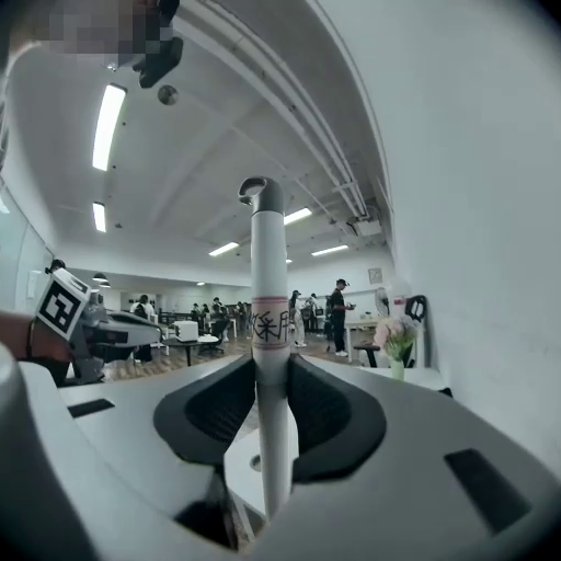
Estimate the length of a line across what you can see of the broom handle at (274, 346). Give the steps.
Real size: about 2.3 cm
Edge pixels: (252, 348), (289, 345)
Apparent size = sqrt((289 - 252)^2 + (348 - 345)^2) = 37 px
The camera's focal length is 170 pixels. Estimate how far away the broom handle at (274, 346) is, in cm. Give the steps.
Distance = focal length * real size / apparent size = 170 * 2.3 / 37 = 10.6 cm
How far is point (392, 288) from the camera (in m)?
1.70
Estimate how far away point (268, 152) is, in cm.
247.4
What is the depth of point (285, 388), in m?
0.09
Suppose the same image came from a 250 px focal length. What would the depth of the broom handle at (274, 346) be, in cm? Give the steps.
Distance = focal length * real size / apparent size = 250 * 2.3 / 37 = 15.5 cm
